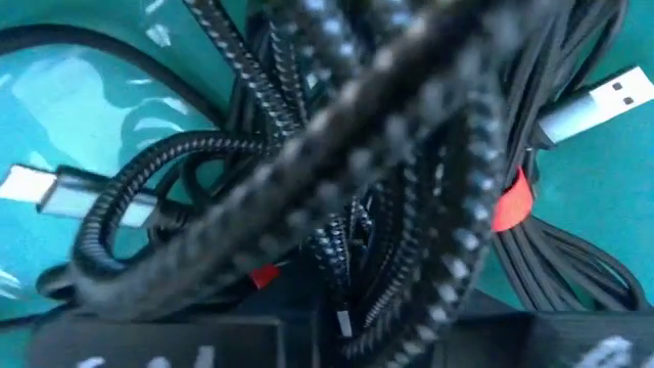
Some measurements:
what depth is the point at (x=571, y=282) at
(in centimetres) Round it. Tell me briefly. Approximately 12 cm.
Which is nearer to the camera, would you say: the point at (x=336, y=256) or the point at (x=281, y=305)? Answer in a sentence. The point at (x=281, y=305) is closer to the camera.
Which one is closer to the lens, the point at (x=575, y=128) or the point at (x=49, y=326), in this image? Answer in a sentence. The point at (x=49, y=326) is closest.
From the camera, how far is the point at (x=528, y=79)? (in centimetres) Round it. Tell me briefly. Roughly 10 cm from the viewpoint.
